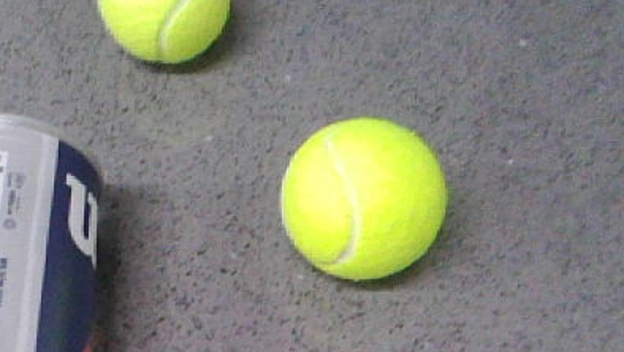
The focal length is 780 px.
Check whether the tennis ball at (365,194) measures more than 3.2 cm from side to side.
=> yes
